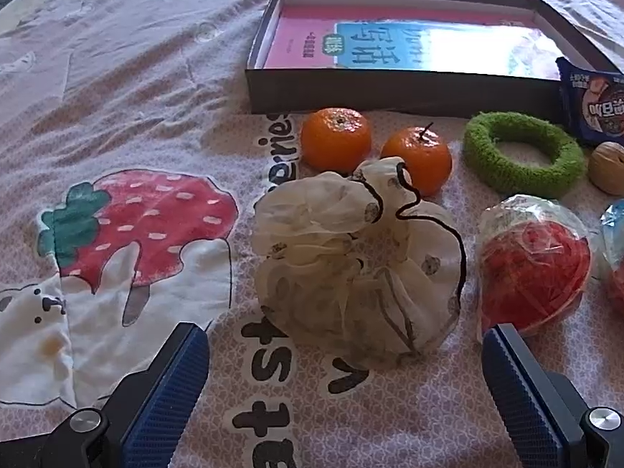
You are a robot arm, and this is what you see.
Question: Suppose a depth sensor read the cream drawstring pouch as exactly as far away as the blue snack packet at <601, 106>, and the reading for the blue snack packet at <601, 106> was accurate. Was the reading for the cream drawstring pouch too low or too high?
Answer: too high

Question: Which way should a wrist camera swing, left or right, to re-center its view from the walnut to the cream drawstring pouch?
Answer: left

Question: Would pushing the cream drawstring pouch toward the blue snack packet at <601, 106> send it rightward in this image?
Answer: yes

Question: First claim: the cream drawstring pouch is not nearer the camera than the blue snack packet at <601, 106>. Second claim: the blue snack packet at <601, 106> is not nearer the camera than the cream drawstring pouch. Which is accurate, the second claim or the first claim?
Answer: the second claim

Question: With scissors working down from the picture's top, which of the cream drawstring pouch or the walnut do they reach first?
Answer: the walnut

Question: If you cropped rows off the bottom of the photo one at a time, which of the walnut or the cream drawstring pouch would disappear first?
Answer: the cream drawstring pouch

